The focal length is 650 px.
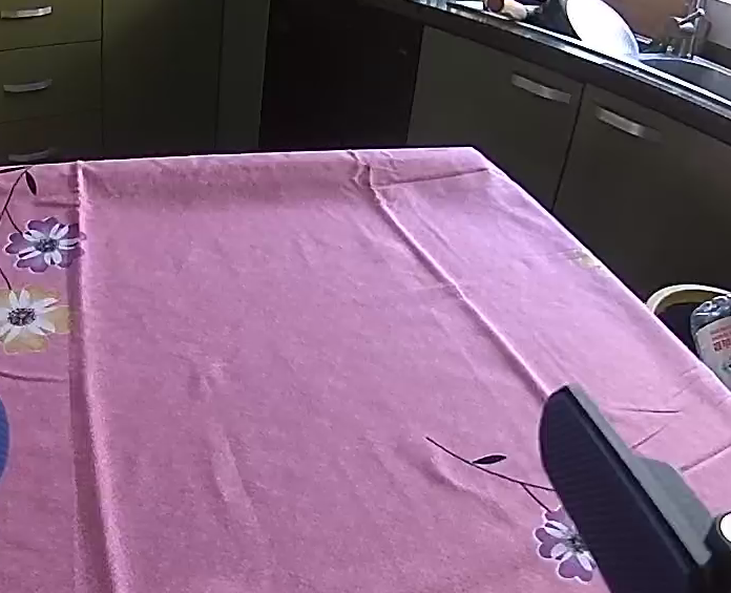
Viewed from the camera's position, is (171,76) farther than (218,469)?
Yes

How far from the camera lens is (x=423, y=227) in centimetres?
57.1

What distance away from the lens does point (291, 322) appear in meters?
0.431

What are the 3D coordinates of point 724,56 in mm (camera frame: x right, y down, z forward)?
(851, -514, 1256)

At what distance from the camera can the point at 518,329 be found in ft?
1.527

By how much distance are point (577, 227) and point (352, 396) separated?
0.843 m

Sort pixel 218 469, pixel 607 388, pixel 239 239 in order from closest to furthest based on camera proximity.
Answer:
pixel 218 469 < pixel 607 388 < pixel 239 239

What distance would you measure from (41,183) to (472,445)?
1.318ft

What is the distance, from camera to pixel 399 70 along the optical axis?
1356 mm

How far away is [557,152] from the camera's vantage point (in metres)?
1.102

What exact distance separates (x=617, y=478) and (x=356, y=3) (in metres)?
1.479

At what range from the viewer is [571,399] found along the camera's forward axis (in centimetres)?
10.7

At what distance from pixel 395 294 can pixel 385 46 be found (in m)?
1.047

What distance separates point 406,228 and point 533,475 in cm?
27.7

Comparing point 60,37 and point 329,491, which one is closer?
point 329,491

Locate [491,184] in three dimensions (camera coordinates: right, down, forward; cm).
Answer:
(13.0, -11.2, 64.6)

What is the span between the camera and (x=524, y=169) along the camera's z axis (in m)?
1.170

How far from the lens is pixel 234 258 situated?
0.484 m

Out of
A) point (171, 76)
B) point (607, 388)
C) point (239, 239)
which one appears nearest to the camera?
point (607, 388)

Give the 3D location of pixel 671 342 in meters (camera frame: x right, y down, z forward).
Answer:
(0.244, 0.042, 0.474)

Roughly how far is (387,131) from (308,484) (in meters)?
1.219

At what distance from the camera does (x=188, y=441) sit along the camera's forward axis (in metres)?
0.332

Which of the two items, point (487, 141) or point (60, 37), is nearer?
point (487, 141)
